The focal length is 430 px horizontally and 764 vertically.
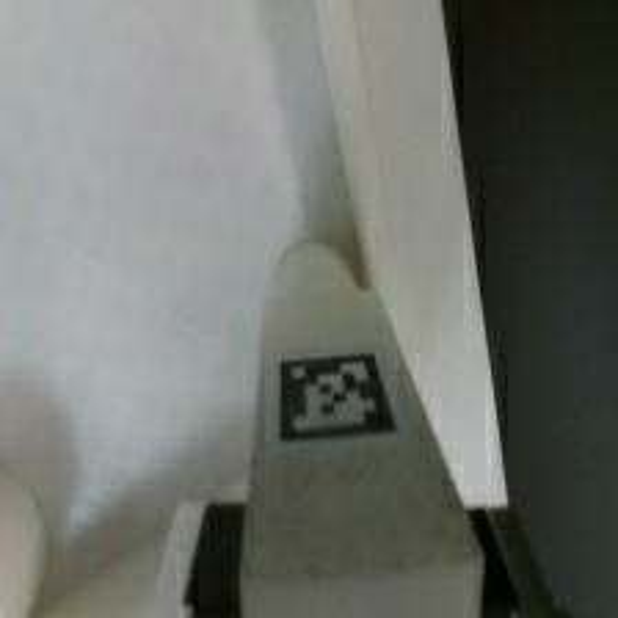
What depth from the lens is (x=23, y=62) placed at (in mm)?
125

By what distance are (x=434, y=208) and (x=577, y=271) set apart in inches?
2.92

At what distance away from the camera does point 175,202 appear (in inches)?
5.36

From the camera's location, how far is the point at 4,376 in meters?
0.140

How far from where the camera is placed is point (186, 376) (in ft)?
0.477

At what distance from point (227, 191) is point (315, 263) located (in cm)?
3.1

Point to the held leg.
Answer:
[337, 415]

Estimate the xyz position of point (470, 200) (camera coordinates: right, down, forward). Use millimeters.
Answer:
(53, -20, 147)

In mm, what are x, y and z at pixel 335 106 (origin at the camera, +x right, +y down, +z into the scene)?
(7, -35, 135)

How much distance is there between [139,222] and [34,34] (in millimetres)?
40

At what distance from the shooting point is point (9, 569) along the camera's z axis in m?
0.135

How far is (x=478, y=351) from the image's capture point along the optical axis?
0.407 feet

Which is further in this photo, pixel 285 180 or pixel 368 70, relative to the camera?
pixel 285 180

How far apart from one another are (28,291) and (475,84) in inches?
5.74

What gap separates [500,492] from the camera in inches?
5.25

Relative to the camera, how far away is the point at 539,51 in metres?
0.141

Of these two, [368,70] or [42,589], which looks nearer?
[368,70]

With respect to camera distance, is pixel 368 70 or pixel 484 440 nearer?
pixel 368 70
